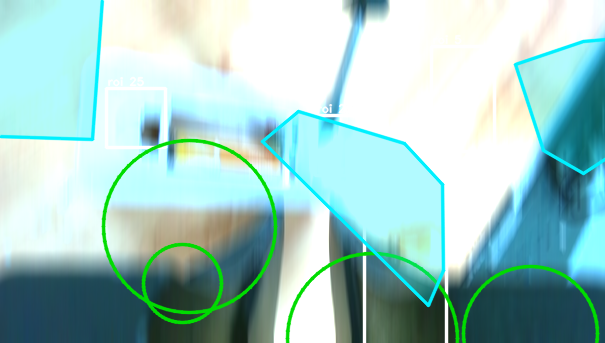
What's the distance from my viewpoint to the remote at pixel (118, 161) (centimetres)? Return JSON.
{"value_cm": 10.3}
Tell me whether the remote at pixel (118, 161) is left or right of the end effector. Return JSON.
{"value": "left"}
